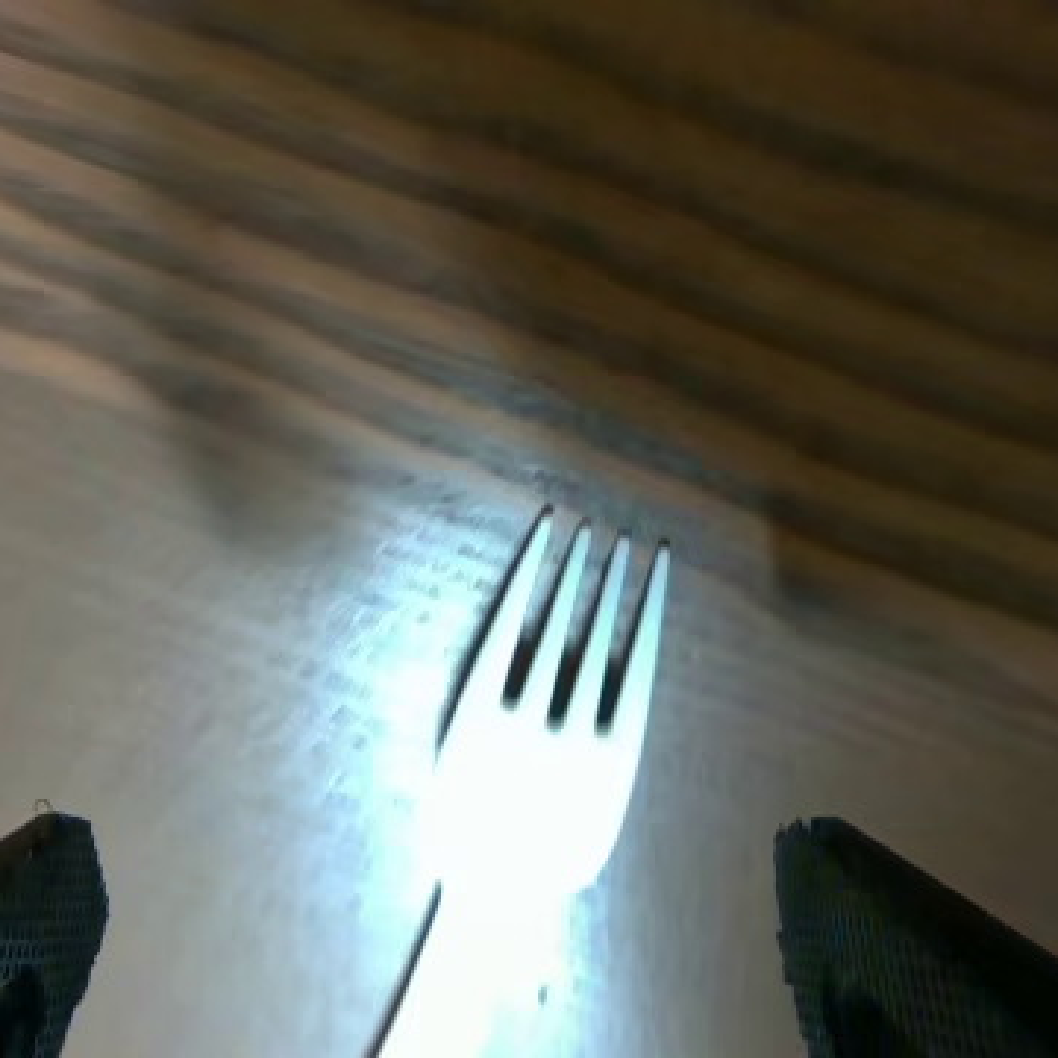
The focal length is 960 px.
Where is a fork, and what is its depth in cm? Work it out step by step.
Pixel: (533, 768)
Opposite edges: (436, 770), (619, 827)
Apparent size = √((619 - 436)² + (827 - 770)²) = 192 px
True size ≈ 2.8 cm
Depth = focal length × true size / apparent size = 960 × 2.8 / 192 = 14.0 cm
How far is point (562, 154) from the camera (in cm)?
11.1
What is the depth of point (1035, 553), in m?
0.119
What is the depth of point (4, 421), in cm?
13.1
